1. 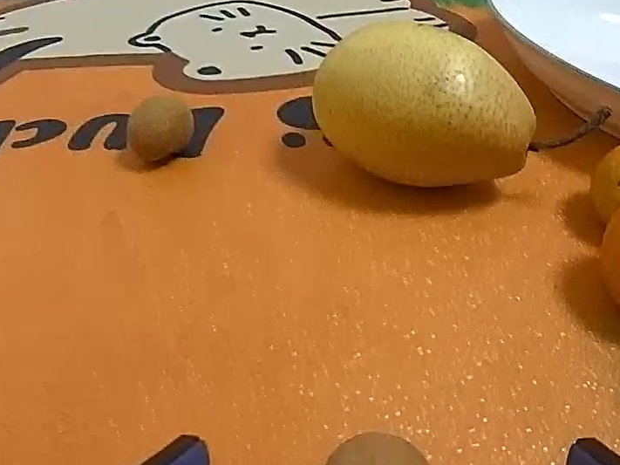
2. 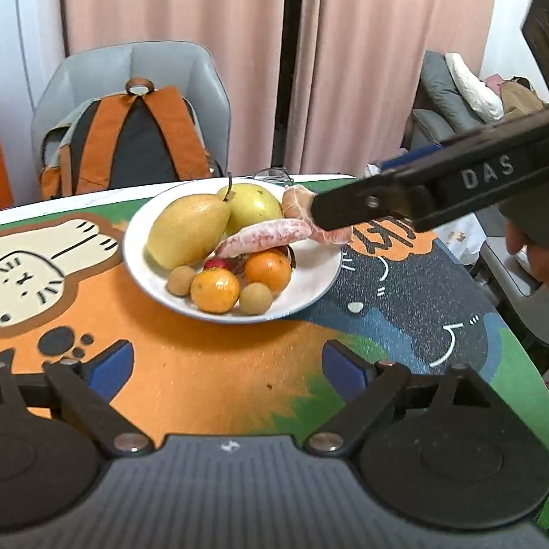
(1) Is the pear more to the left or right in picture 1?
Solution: right
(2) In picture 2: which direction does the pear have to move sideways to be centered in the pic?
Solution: right
